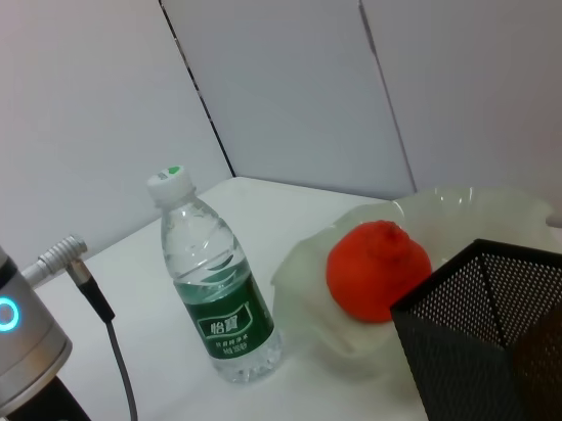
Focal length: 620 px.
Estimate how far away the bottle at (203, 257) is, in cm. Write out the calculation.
Real size ~ 18.0 cm
Edges: (164, 169), (257, 378)
Apparent size = sqrt((257 - 164)**2 + (378 - 169)**2) = 229 px
Depth = focal length * real size / apparent size = 620 * 18.0 / 229 = 48.7 cm
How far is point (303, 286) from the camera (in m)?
0.519
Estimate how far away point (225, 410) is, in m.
0.479
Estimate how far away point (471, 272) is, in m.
0.343
